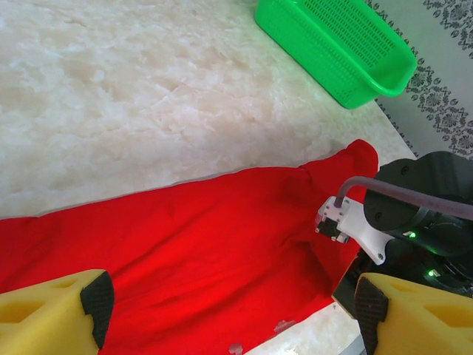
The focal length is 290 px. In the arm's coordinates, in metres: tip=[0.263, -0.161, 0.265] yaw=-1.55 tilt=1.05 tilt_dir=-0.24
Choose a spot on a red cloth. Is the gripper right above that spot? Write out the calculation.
Red cloth: pixel (214, 260)
Going straight down, the gripper lands at: (130, 330)
Offset right in the picture ≈ 0.085 m
Offset up in the picture ≈ 0.079 m
Picture right, in the arm's axes = (cos(yaw), sin(yaw)) = (cos(-1.55), sin(-1.55)) = (0.021, -1.000)
Picture up, in the arm's axes = (-sin(yaw), cos(yaw)) = (1.000, 0.021)
Move = offset right · picture right + offset up · picture up = 0.085 · (0.021, -1.000) + 0.079 · (1.000, 0.021) = (0.081, -0.083) m
Target = tip + move = (0.263, -0.161) + (0.081, -0.083) = (0.344, -0.244) m
Length of the move = √(0.081² + (-0.083)²) = 0.116 m
Lined up (within 0.02 m)? 0.116 ≥ 0.02, so no
